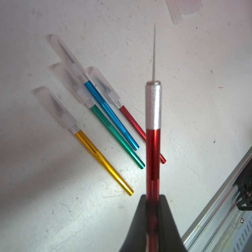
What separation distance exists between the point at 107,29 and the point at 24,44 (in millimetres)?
85

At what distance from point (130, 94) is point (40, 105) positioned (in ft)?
0.312

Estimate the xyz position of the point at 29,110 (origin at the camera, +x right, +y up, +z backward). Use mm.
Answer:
(-88, 14, -150)

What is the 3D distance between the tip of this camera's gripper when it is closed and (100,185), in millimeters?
87

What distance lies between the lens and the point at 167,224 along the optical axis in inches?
2.61

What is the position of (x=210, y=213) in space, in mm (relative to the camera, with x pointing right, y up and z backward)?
(145, -141, -221)

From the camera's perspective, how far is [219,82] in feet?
0.798

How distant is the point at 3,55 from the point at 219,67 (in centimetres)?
30.9

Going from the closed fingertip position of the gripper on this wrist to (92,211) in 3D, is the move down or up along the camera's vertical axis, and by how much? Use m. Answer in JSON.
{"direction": "down", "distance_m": 0.039}

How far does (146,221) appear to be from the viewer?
7.2 cm

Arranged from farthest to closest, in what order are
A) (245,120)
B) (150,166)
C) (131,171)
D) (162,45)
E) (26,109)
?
(245,120) → (162,45) → (131,171) → (26,109) → (150,166)

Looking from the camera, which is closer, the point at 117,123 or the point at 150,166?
the point at 150,166

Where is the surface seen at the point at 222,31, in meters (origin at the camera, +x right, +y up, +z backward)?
(0.196, 0.180, -0.252)

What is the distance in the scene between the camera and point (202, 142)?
8.74 inches

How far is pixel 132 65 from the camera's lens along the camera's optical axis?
0.186 meters

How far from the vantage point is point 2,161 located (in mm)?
143

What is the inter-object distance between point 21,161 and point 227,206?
1.036ft

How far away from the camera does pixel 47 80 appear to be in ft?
0.512

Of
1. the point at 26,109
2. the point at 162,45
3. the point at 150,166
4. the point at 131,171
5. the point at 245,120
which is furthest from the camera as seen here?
the point at 245,120

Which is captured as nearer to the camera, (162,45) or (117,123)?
(117,123)

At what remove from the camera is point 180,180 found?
0.204m

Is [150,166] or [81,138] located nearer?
[150,166]

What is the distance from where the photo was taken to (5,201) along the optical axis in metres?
0.142

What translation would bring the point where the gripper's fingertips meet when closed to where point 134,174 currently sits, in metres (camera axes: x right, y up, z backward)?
(-0.005, -0.009, -0.087)

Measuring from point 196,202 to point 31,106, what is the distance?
0.250 metres

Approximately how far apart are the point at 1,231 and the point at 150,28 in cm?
26.1

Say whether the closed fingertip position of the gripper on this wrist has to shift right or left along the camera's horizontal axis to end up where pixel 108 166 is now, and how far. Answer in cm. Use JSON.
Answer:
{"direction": "left", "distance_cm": 3.6}
